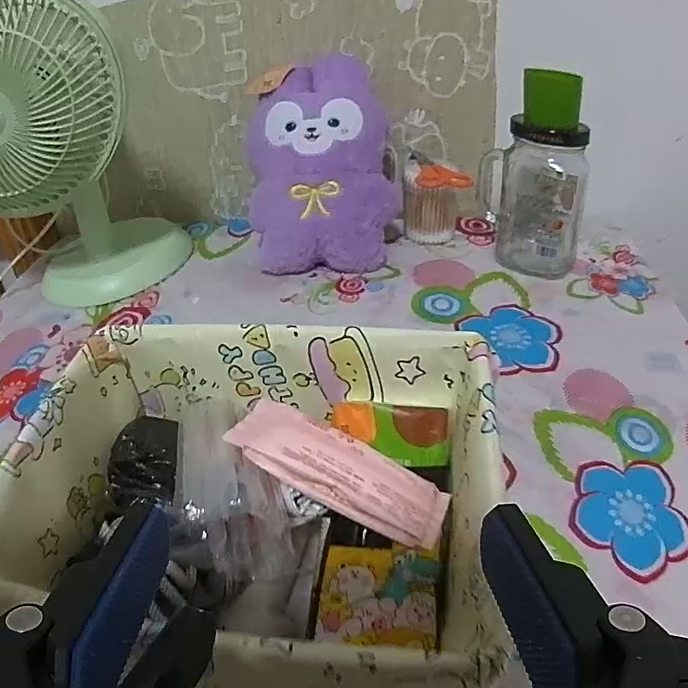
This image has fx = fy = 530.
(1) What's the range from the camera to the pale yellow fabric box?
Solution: 7.8 inches
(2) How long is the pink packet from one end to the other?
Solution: 3.6 inches
